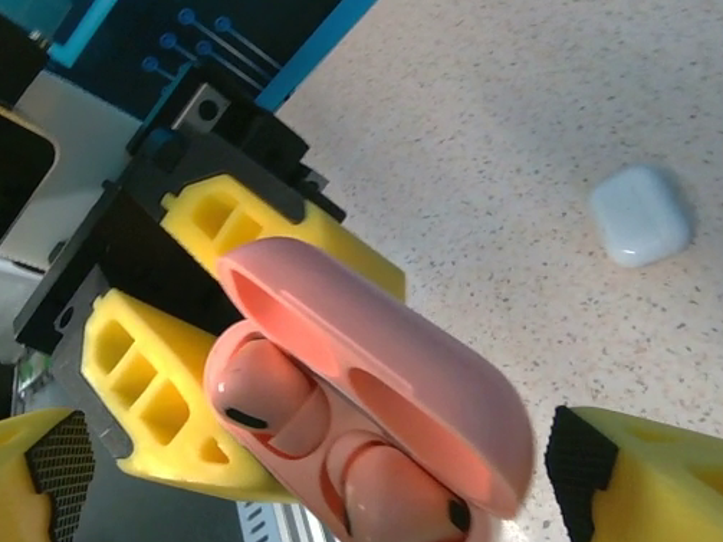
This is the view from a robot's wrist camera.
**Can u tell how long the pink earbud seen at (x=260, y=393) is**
Around 2.1 cm, longest side.

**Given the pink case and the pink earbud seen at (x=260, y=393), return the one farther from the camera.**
The pink earbud, I'd say.

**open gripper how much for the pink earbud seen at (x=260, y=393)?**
It measures about 1.3 cm.

